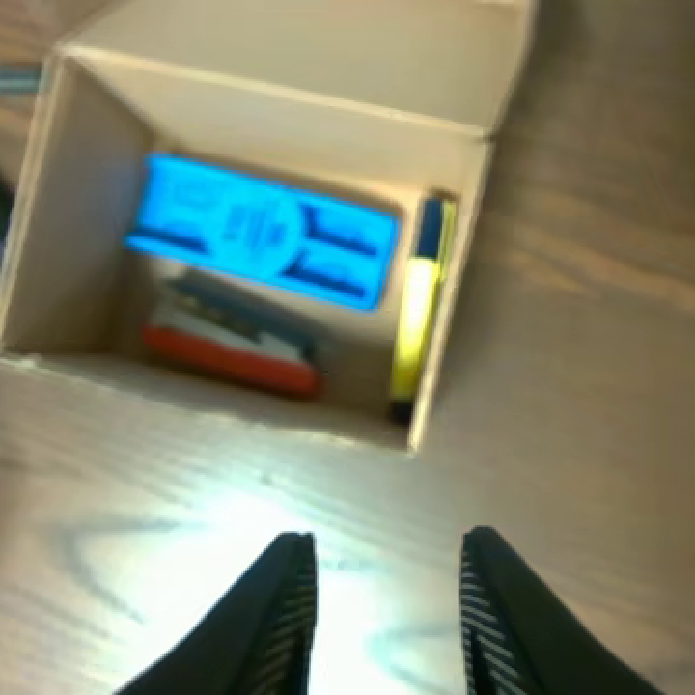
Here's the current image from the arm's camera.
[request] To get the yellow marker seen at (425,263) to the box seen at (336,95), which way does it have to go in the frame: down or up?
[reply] up
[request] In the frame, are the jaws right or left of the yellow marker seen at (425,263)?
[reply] left
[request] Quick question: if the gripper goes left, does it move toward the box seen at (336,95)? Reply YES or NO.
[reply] YES
